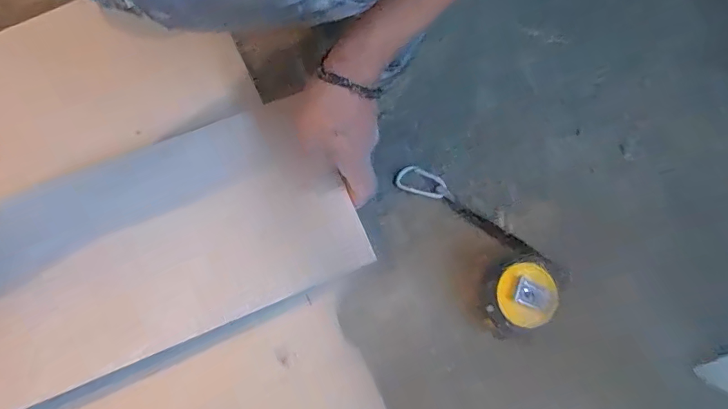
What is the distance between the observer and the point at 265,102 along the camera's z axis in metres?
0.51

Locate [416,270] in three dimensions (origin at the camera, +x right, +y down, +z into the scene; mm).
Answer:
(54, 66, 460)

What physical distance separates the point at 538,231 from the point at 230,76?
1.248ft

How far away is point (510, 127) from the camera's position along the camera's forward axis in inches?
19.51

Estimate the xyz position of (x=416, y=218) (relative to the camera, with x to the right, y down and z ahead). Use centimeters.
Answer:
(5.5, 1.3, 47.0)

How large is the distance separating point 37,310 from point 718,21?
0.80 meters

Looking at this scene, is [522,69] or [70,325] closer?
[70,325]

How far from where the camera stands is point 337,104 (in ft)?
1.29

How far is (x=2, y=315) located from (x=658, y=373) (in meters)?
0.61

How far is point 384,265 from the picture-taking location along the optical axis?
0.47 meters

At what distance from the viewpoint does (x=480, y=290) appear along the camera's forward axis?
17.47 inches

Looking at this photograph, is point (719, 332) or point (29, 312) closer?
point (719, 332)

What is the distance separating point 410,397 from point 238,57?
406 millimetres

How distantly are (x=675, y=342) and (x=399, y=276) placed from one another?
0.833 feet

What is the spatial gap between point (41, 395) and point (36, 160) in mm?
253

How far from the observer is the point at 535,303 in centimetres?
39.5

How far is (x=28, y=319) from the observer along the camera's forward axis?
1.483 feet

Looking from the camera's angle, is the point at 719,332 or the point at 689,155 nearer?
the point at 719,332

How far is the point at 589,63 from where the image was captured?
0.51m

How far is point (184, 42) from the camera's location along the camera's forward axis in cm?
53.3

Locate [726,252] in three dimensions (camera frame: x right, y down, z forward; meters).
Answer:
(0.349, 0.045, 0.432)
